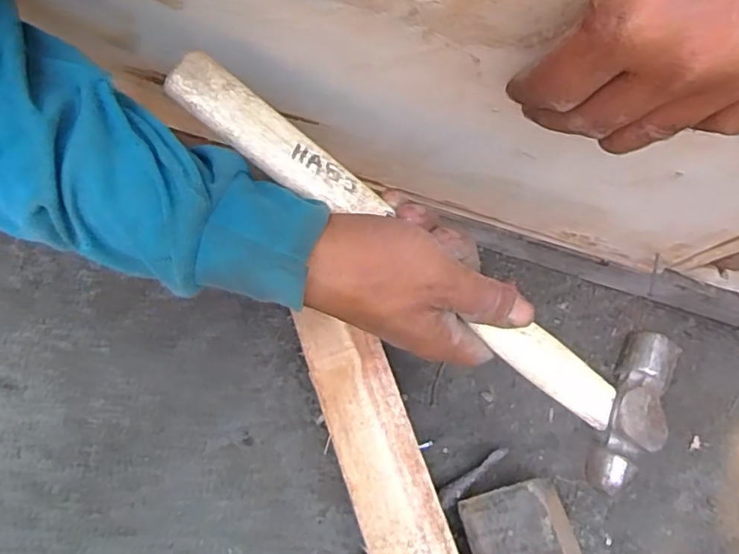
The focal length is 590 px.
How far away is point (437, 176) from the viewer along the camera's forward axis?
0.391 metres

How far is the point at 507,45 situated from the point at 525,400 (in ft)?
1.053

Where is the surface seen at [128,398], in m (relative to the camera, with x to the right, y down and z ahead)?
(-0.201, 0.102, 0.485)

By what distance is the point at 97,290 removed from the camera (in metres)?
0.501

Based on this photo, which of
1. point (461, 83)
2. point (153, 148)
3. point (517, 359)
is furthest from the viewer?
point (517, 359)

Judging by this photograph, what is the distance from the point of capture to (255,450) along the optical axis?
48.0cm

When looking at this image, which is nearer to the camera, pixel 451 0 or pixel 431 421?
pixel 451 0

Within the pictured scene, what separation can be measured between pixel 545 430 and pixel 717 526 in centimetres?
14.7

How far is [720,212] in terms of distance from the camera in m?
0.322

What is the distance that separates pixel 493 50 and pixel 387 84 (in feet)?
0.219

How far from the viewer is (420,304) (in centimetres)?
27.2

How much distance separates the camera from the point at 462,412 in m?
0.485

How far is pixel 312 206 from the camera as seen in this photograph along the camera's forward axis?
0.278 meters

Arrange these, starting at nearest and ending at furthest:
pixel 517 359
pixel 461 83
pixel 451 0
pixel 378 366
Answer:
pixel 451 0 < pixel 461 83 < pixel 517 359 < pixel 378 366

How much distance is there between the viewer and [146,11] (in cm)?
30.2

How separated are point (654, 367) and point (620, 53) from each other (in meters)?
0.212

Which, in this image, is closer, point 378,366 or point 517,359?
point 517,359

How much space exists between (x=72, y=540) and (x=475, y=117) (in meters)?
0.443

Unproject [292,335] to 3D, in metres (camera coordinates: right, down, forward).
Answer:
(-0.065, 0.049, 0.495)

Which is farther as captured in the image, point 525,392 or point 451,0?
point 525,392

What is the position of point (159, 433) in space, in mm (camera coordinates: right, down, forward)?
(-173, 129, 480)

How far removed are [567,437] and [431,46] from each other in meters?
0.348

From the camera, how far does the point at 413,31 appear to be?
254mm
